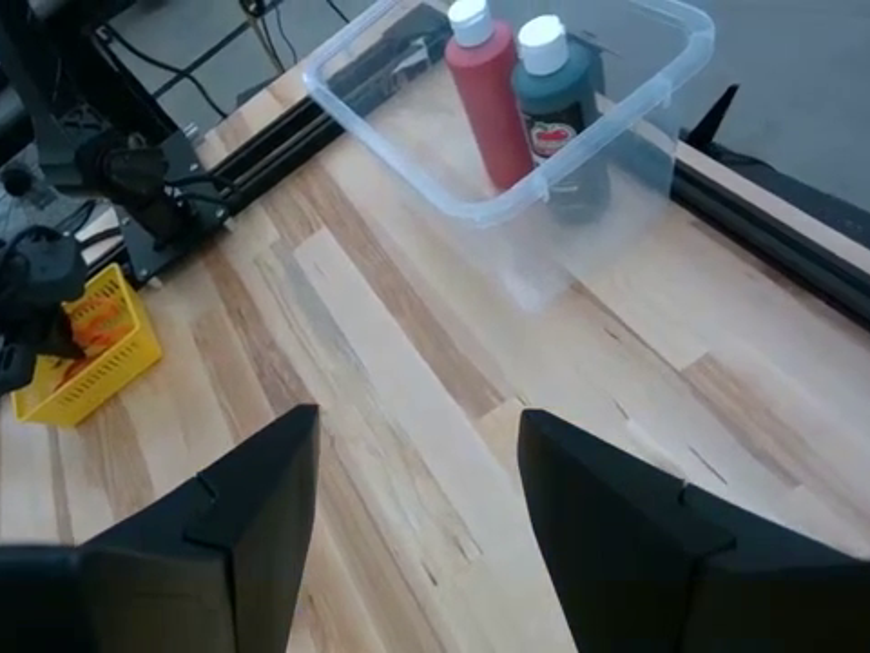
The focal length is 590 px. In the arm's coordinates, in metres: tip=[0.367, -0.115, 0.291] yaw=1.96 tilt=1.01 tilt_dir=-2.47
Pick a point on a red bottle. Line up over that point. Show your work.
Red bottle: pixel (488, 100)
Going straight down, the gripper lands at: (593, 629)
Error right in the picture ≈ 0.004 m
Error up in the picture ≈ 0.338 m
Picture right, in the arm's axes = (cos(yaw), sin(yaw)) = (cos(1.96), sin(1.96)) = (-0.379, 0.925)
Picture up, in the arm's axes = (-sin(yaw), cos(yaw)) = (-0.925, -0.379)
Move = error right * picture right + error up * picture up = 0.004 * (-0.379, 0.925) + 0.338 * (-0.925, -0.379) = (-0.314, -0.124) m
Goal = tip + move = (0.367, -0.115) + (-0.314, -0.124) = (0.053, -0.239) m
Distance to move = sqrt((-0.314)^2 + (-0.124)^2) = 0.338 m
Lined up to begin with (within 0.02 m)? 0.338 >= 0.02, so no
